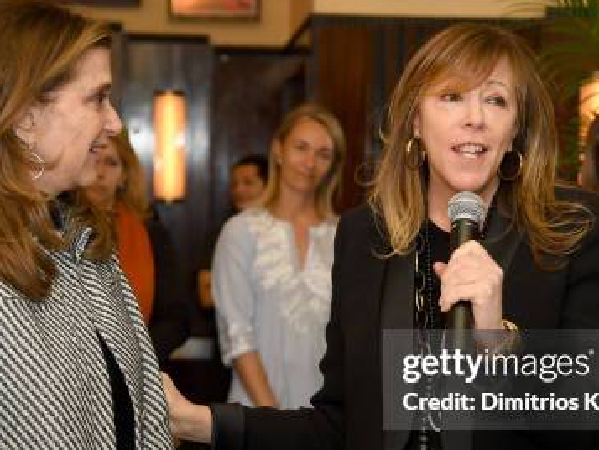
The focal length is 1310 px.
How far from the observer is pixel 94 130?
6.21 feet

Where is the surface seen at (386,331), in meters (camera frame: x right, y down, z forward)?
(0.14, 0.17, 2.06)

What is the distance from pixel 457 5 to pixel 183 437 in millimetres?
5460

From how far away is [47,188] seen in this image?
189 cm

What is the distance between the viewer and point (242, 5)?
9527mm

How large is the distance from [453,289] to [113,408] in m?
0.52

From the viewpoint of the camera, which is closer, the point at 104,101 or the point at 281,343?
the point at 104,101

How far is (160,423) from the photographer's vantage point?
1960 mm

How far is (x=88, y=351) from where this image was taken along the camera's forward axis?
5.98 ft

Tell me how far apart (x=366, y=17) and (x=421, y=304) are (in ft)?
17.5

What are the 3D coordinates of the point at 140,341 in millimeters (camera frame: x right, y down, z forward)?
(-245, 179, 2002)

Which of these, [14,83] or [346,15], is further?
[346,15]

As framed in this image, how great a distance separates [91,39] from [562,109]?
13.5 ft

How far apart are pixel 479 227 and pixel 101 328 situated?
59 cm

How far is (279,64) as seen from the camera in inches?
370

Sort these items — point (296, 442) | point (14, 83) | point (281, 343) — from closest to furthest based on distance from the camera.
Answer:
1. point (14, 83)
2. point (296, 442)
3. point (281, 343)

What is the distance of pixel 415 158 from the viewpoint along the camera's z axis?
2221 millimetres

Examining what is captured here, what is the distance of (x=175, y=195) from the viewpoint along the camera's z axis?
8.82 meters

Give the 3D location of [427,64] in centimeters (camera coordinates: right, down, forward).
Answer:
(21, -26, 213)

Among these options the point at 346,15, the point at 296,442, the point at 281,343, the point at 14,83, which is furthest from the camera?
the point at 346,15

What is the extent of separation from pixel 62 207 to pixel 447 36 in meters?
0.67

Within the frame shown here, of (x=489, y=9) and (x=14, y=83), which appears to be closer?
(x=14, y=83)

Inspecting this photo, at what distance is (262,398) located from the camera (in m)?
4.45
